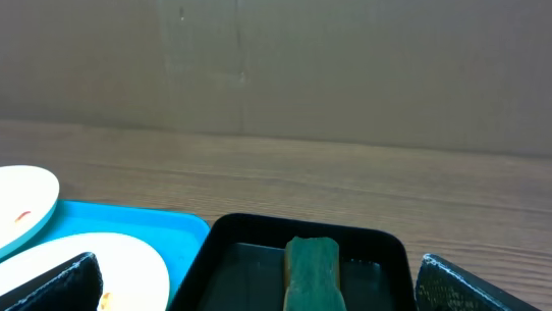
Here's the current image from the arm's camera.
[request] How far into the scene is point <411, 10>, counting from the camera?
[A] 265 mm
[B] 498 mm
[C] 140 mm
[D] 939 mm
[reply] B
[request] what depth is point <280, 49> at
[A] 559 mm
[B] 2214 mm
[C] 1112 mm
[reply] A
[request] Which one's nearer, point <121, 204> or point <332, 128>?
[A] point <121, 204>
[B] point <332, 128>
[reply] A
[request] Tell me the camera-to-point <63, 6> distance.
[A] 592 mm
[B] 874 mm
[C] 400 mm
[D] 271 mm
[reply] A
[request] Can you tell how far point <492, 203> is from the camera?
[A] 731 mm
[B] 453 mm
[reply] B
